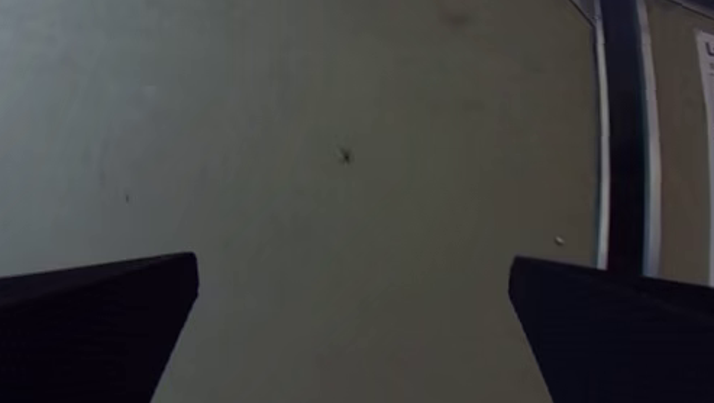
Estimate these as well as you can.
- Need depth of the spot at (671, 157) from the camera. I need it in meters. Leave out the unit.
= 0.656
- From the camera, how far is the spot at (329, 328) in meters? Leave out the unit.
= 0.619
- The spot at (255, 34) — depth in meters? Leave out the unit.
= 0.694
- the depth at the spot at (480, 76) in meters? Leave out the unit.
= 0.708
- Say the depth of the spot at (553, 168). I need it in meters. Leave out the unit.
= 0.686
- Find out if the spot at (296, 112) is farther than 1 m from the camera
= no
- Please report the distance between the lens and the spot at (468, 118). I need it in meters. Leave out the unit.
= 0.692
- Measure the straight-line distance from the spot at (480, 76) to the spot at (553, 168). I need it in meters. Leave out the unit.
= 0.176
